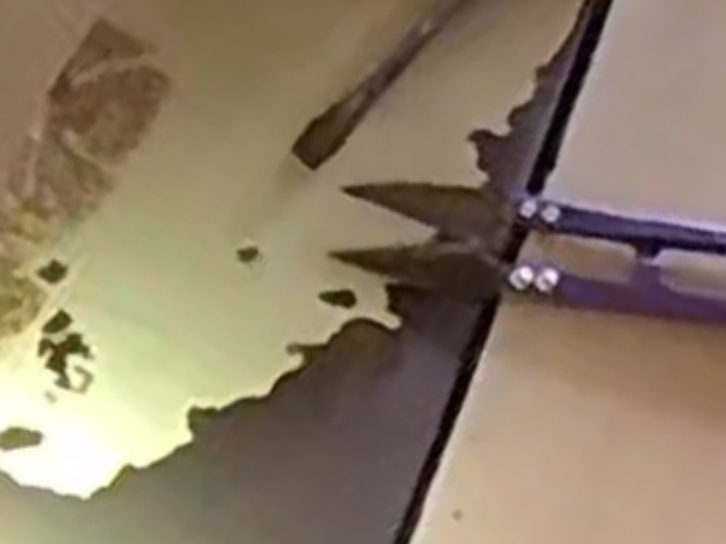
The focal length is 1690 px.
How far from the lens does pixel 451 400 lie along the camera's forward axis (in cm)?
33.7

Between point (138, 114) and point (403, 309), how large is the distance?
0.237ft

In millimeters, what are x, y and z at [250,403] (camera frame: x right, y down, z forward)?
(-22, 26, 333)

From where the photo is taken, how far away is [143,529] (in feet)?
1.040

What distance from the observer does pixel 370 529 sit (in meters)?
0.323

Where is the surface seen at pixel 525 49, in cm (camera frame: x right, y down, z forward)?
(3.7, -5.0, 38.0)

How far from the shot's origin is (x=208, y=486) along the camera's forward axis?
0.323 metres

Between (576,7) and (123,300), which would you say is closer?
(123,300)

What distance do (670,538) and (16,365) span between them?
130mm

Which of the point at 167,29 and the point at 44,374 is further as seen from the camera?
the point at 167,29

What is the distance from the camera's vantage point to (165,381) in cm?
33.4

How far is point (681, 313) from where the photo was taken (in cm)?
34.6

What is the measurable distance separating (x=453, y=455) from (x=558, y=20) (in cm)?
11.0

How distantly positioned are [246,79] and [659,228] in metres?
0.094

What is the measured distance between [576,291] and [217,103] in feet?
0.285

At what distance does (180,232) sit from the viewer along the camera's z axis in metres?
0.352

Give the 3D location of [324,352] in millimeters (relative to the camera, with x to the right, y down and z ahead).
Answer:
(-8, 16, 340)

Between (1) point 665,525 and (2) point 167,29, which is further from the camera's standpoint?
(2) point 167,29

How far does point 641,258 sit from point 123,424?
110 mm

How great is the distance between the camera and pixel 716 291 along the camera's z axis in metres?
0.348

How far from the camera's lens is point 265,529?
1.050 feet
